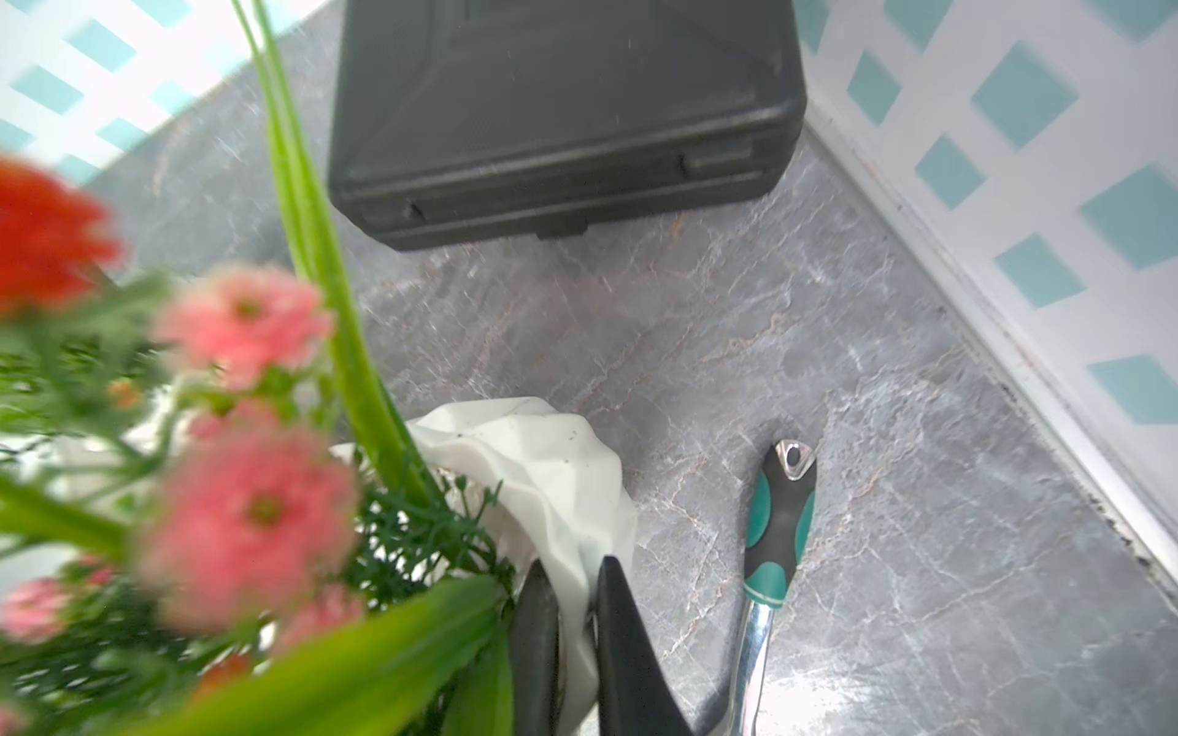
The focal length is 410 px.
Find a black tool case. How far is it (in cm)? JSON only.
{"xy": [562, 115], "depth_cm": 18.5}
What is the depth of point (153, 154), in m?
0.348
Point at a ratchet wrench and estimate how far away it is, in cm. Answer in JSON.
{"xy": [774, 528], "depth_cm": 17.3}
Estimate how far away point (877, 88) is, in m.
0.225
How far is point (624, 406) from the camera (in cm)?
21.6
